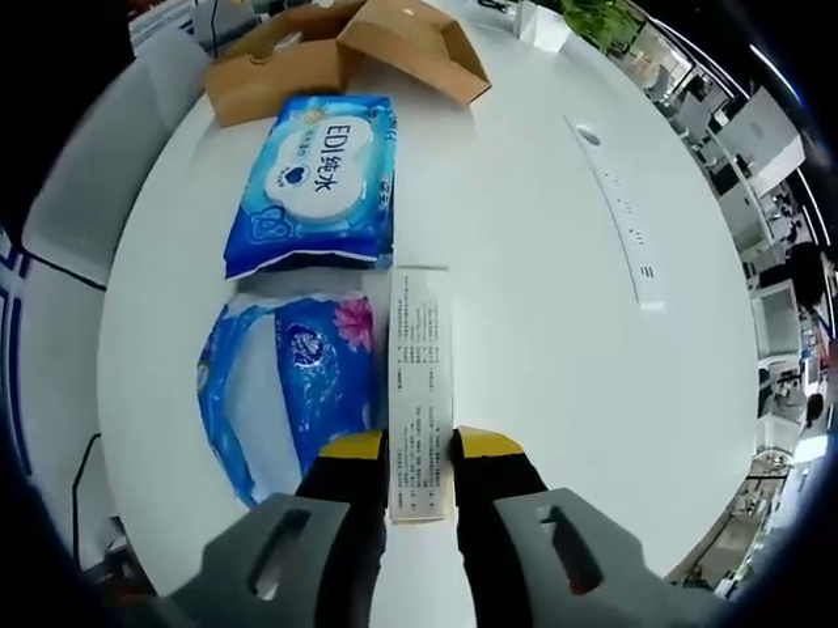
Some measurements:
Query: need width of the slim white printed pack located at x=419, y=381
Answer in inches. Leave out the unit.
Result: 1.1
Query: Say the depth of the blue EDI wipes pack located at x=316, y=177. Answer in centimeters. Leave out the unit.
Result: 16.3
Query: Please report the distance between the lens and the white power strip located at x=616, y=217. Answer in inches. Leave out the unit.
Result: 9.5
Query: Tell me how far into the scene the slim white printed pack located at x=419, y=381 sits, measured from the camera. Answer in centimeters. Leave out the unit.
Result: 11.3
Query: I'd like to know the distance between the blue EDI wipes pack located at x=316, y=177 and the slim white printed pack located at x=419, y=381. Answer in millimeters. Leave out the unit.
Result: 148
